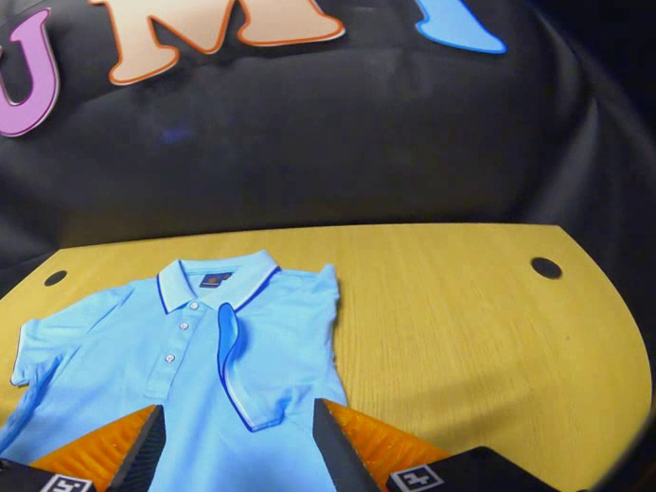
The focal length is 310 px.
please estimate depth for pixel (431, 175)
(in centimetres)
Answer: 46.9
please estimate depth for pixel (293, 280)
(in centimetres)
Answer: 35.3
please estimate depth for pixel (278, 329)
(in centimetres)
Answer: 28.2
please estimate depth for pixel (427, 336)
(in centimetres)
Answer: 27.8
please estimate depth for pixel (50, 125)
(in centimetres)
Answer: 32.8
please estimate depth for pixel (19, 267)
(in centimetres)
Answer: 44.7
